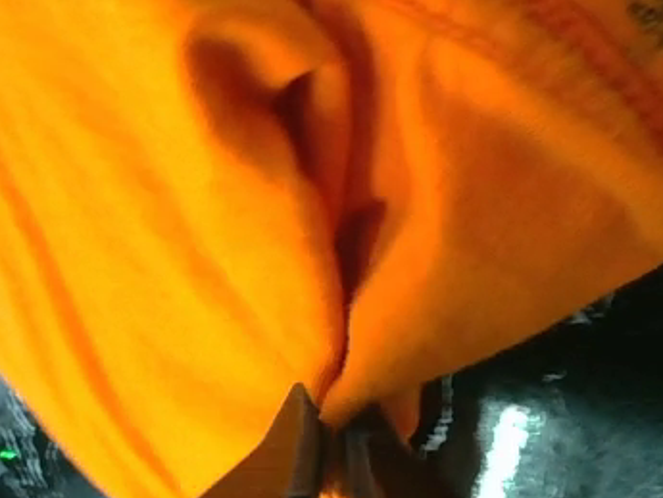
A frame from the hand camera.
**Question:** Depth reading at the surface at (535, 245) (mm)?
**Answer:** It's about 96 millimeters away.

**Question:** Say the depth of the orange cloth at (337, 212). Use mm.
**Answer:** It's roughly 120 millimeters from the lens.

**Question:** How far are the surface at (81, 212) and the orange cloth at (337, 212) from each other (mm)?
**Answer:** Close to 86 millimeters.

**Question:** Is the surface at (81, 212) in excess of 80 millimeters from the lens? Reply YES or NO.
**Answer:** YES

